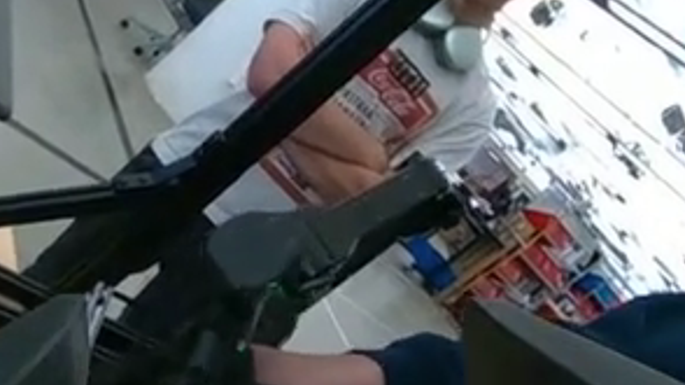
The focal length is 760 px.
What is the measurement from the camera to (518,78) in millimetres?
5213

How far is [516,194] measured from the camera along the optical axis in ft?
17.49

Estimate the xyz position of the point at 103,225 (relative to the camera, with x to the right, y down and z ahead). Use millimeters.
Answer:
(-245, 34, 745)

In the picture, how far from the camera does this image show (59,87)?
3.48 m

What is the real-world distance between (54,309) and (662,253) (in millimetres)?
5303

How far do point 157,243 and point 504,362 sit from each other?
0.67 m

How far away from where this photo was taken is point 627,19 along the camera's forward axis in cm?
485.1

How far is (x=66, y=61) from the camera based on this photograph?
3792mm

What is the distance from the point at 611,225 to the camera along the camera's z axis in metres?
5.12

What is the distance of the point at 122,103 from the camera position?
3929 millimetres

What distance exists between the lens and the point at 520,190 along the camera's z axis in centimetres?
531.7

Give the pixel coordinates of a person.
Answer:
(390, 73)

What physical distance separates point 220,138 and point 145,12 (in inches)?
183.49

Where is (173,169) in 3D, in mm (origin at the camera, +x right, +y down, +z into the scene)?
(-163, -22, 710)
